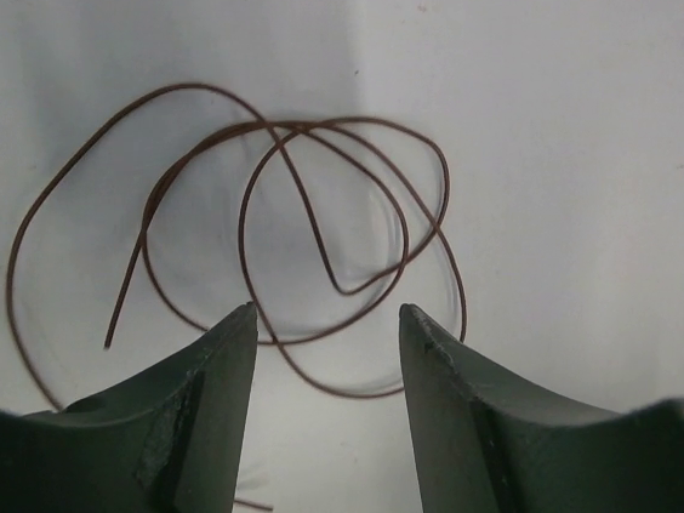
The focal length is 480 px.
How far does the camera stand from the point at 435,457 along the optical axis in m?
0.099

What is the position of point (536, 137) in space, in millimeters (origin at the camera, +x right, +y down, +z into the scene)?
(75, -46, 183)

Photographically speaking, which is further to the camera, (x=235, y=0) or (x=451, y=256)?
(x=451, y=256)

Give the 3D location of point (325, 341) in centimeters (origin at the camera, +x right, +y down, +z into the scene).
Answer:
(-0.6, 3.3, 18.3)

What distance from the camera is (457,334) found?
0.659ft

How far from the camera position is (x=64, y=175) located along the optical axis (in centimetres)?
14.0

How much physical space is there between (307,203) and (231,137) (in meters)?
0.033

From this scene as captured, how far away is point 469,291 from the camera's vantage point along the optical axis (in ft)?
0.643

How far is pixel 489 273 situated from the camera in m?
0.196

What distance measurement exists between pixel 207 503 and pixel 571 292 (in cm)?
18.0

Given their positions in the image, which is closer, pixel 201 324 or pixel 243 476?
pixel 201 324

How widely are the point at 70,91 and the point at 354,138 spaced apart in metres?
0.088

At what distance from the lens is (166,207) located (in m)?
0.151

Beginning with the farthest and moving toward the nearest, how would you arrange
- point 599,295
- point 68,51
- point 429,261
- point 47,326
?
point 599,295, point 429,261, point 47,326, point 68,51

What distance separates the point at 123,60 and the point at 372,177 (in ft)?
0.284

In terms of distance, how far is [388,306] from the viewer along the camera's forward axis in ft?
0.612

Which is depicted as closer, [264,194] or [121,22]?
[121,22]

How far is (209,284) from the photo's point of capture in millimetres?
163

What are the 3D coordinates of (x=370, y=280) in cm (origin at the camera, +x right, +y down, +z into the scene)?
(1.1, 0.9, 18.1)

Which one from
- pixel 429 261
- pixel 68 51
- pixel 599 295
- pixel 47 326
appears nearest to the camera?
pixel 68 51

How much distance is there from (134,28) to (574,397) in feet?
0.792

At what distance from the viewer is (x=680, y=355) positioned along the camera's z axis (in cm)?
24.8

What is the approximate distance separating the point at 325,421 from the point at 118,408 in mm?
135
